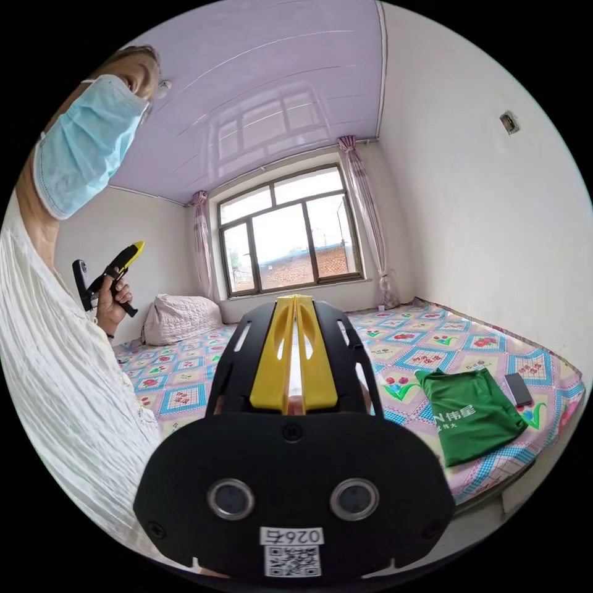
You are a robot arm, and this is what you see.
How much is the distance from the spot at pixel (178, 343) to the spot at pixel (353, 317)? Use meters. Number only.
2.44
Of the two, the spot at pixel (231, 322) and the spot at pixel (178, 343), which one is farther back?
spot at pixel (231, 322)
What's the distance to the spot at pixel (327, 269) from the camera position? Use meters. Number only.
2.80
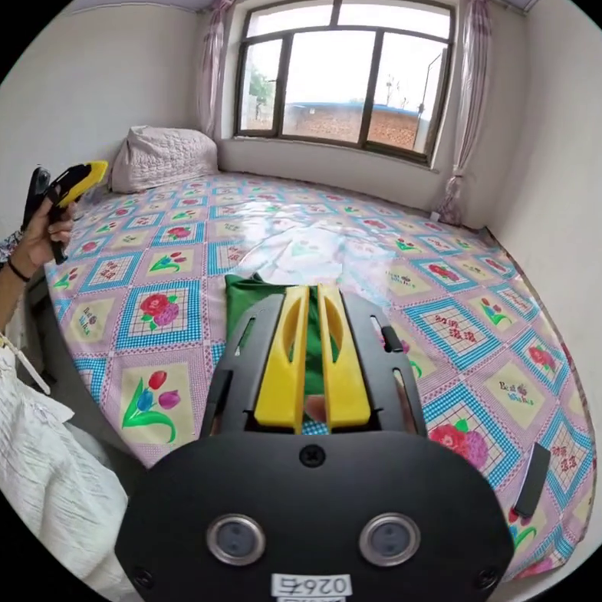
How much is the distance from the spot at pixel (174, 144) to the spot at pixel (255, 148)? Use meters. Number only.
0.96
Of the two, the spot at pixel (255, 148) and the spot at pixel (416, 190), which one is farther back?
spot at pixel (255, 148)
What's the distance to the spot at pixel (460, 316) from the camera position? Use meters. Number only.
0.67
